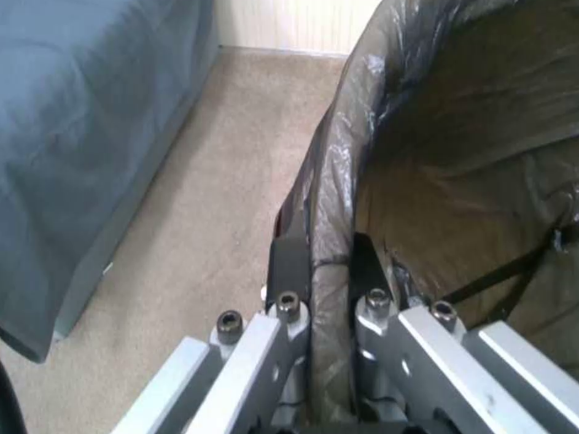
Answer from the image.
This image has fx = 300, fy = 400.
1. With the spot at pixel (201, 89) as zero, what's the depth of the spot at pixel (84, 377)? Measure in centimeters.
-35.0 cm.
